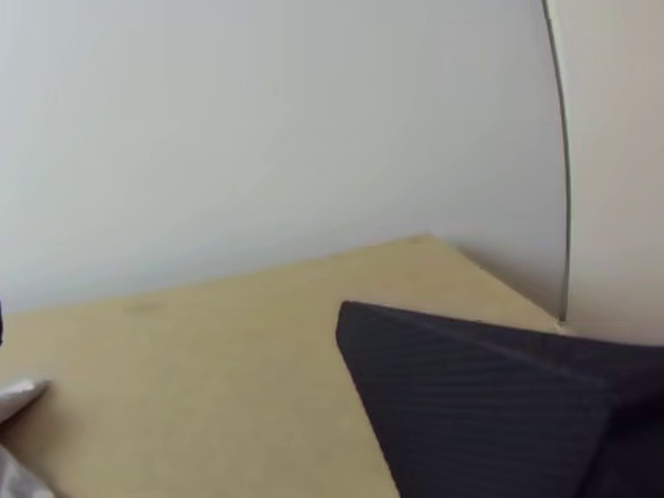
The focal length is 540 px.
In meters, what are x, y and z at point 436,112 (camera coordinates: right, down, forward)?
(0.131, -0.158, 0.637)

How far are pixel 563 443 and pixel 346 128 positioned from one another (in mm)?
571

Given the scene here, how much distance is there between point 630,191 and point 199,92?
68.1 cm

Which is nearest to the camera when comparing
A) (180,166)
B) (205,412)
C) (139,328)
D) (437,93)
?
(205,412)

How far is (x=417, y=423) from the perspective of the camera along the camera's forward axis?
0.286ft

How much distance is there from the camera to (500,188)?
27.60 inches

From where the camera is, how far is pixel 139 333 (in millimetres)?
461

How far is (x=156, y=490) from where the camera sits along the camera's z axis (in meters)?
0.272

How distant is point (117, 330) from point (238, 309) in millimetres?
114

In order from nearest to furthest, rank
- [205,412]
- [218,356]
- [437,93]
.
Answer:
[205,412] < [218,356] < [437,93]

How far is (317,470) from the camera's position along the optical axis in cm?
28.4

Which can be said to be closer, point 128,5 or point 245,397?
point 245,397

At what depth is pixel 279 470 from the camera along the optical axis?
28.6 cm

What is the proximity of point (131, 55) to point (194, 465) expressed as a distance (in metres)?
0.417

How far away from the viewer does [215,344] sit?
1.412 feet

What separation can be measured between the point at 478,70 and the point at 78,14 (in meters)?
0.479

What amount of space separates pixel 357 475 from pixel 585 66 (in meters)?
0.651

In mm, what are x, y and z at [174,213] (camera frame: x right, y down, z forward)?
(-171, -38, 572)

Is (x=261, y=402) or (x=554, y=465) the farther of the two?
(x=261, y=402)

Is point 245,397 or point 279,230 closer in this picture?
point 245,397

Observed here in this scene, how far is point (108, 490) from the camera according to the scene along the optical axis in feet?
0.887

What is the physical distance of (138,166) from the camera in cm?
54.5

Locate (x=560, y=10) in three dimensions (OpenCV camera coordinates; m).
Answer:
(0.337, -0.303, 0.651)
